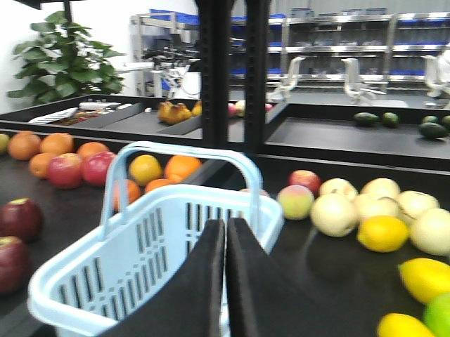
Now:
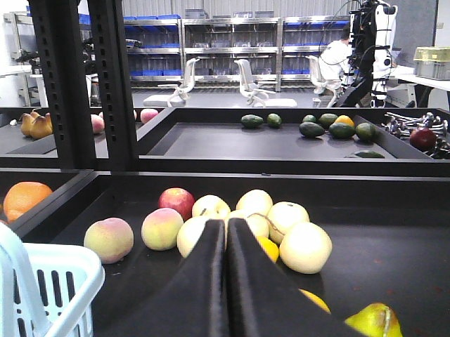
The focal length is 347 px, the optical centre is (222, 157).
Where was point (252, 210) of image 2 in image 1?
[382, 195]
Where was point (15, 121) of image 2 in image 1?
[149, 109]
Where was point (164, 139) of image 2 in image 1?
[279, 130]
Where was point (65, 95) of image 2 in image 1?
[213, 86]
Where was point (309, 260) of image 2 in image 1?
[440, 242]
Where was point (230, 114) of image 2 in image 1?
[344, 111]
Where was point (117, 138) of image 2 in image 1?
[253, 124]
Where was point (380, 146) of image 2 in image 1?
out of view
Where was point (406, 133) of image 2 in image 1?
out of view
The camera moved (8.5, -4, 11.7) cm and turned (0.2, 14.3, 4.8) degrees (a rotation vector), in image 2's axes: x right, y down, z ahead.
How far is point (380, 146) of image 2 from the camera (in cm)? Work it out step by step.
Same point in image 1: out of view, so can't triangulate
Depth by eye: about 119.9 cm
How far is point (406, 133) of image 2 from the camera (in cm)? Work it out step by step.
Same point in image 1: out of view, so can't triangulate
Depth by eye: about 126.3 cm
